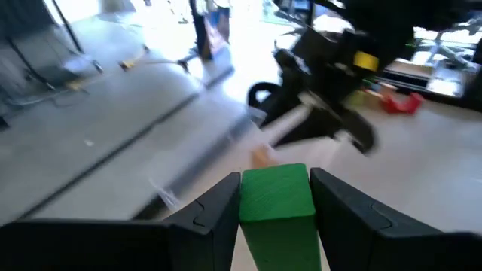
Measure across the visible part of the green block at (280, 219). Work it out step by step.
Physical span ≈ 2.7 cm
Edge pixels: (241, 224), (314, 216)
Apparent span = √((314 - 241)² + (224 - 216)²) = 73 px
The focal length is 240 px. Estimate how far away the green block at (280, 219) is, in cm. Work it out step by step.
Depth = focal length × physical span / apparent span = 240 × 2.7 / 73 = 8.9 cm
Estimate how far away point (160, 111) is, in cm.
213.7
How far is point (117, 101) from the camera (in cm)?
232.3
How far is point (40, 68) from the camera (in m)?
2.749
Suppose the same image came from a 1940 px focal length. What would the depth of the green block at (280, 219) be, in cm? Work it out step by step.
Depth = focal length × physical span / apparent span = 1940 × 2.7 / 73 = 71.8 cm
